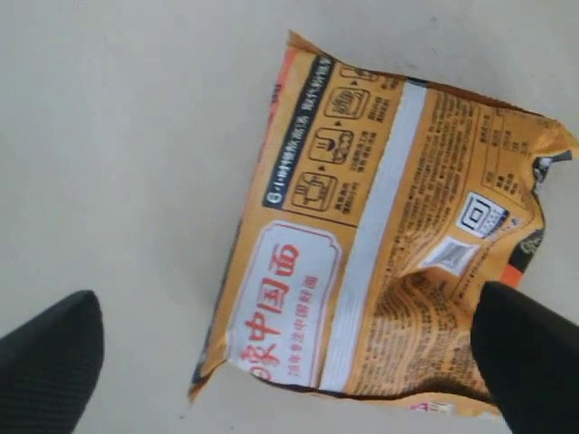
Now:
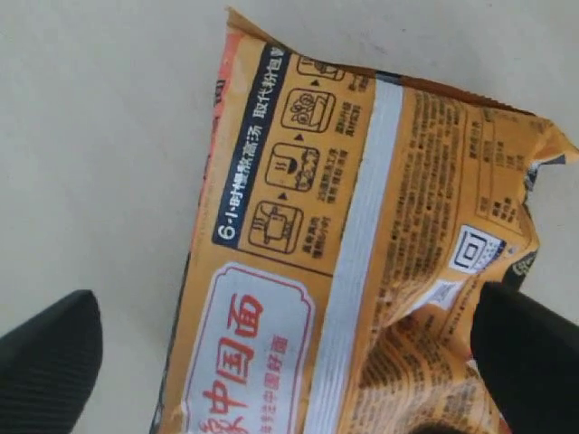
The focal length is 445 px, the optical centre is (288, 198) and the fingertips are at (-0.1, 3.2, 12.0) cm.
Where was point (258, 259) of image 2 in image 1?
[298, 217]
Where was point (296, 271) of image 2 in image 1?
[328, 224]
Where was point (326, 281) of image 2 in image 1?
[352, 231]
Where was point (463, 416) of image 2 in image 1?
[468, 369]
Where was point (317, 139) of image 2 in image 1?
[353, 124]
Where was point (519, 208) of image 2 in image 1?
[523, 185]
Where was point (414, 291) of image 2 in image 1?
[426, 243]
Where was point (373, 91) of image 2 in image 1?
[401, 89]
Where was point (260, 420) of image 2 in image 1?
[290, 347]
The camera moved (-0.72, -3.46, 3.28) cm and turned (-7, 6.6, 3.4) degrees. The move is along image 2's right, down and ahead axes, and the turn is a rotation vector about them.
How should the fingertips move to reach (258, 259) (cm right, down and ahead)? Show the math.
In image 1: (298, 217)
Lens distortion: small
Without the rotation = (298, 217) rotated by (7, -6.6, -3.4) degrees = (246, 163)
Shift in y = 163 - 259 = -96 px
Pixels from centre = 163 - 198 = -35 px
Depth = (focal length × move down - pixels from centre × move ahead) / shift = (445 × (-3.46) - (-35) × 3.28) / (-96) = (-1539.7 - (-114.8)) / (-96) = -1424.9 / (-96) = 14.8 cm
Right of the camera = (x - centre x) × depth / focal length = (258 - 288) × 14.8 / 445 = -1.0 cm
Down from the camera = (y - centre y) × depth / focal length = (259 - 198) × 14.8 / 445 = 2.0 cm
Offset = (right, down, depth) - fingertips = (-1.0, 2.0, 14.8) - (-0.1, 3.2, 12.0) = (-0.9, -1.2, 2.8) cm
Between the fingers? no
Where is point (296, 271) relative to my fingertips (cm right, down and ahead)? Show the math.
In image 1: (328, 224)
Lens distortion: small
Without the rotation = (328, 224) rotated by (7, -6.6, -3.4) degrees = (276, 169)
Shift in y = 169 - 271 = -102 px
Pixels from centre = 169 - 198 = -29 px
Depth = (focal length × move down - pixels from centre × move ahead) / shift = (445 × (-3.46) - (-29) × 3.28) / (-102) = (-1539.7 - (-95.12)) / (-102) = -1444.58 / (-102) = 14.2 cm
Right of the camera = (x - centre x) × depth / focal length = (296 - 288) × 14.2 / 445 = 0.3 cm
Down from the camera = (y - centre y) × depth / focal length = (271 - 198) × 14.2 / 445 = 2.3 cm
Offset = (right, down, depth) - fingertips = (0.3, 2.3, 14.2) - (-0.1, 3.2, 12.0) = (0.4, -0.9, 2.2) cm
Between the fingers? no
